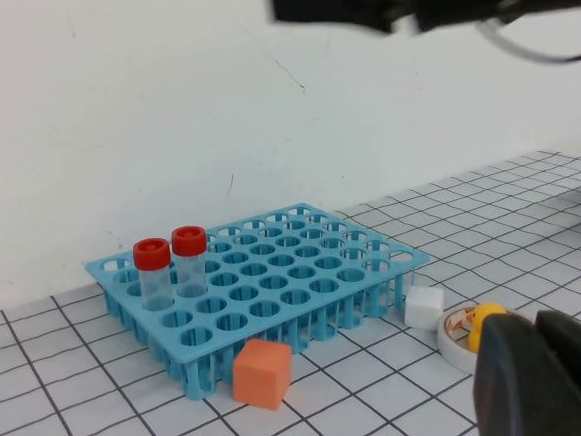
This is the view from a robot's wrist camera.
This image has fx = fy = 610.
<question>To slip past the red-capped test tube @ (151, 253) without contact, should the gripper travel along the left or right part of the frame?
1: right 2: left</question>
<answer>1</answer>
<question>To guard the white cube @ (425, 301) against a sideways collision with the red-capped test tube, on which side of the white cube @ (425, 301) should a bumper go, left or right?
1: right 2: left</question>
<answer>2</answer>
<question>From the camera's view, a person staring at the red cap @ (189, 238) hears 'look at the white cube @ (425, 301)'. Which way do they turn, left or right?
1: left 2: right</question>
<answer>2</answer>
